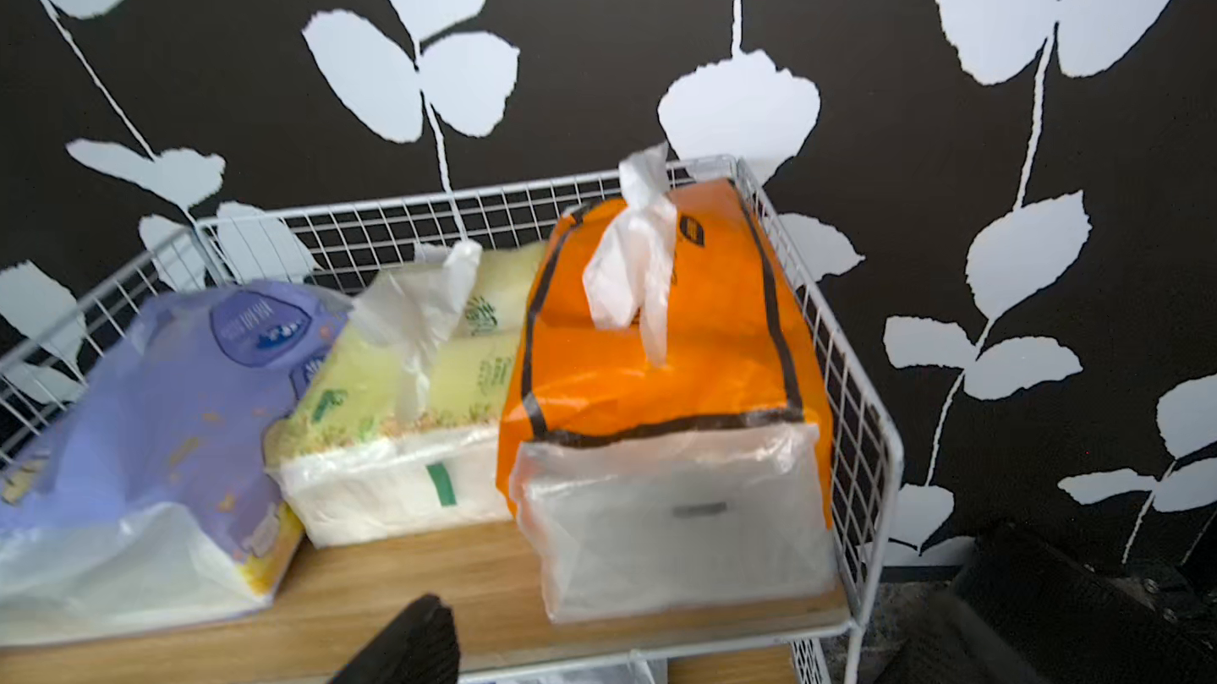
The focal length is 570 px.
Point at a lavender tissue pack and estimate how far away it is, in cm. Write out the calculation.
Position in the image: (135, 526)
Opposite edges: (74, 404), (278, 581)
Span in the image = sqrt((278 - 74)^2 + (581 - 404)^2) = 270 px
Physical span: about 8.3 cm
Distance = focal length * physical span / span in the image = 570 * 8.3 / 270 = 17.5 cm
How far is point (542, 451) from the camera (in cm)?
16.1
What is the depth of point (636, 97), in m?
0.38
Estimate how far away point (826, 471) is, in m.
0.16
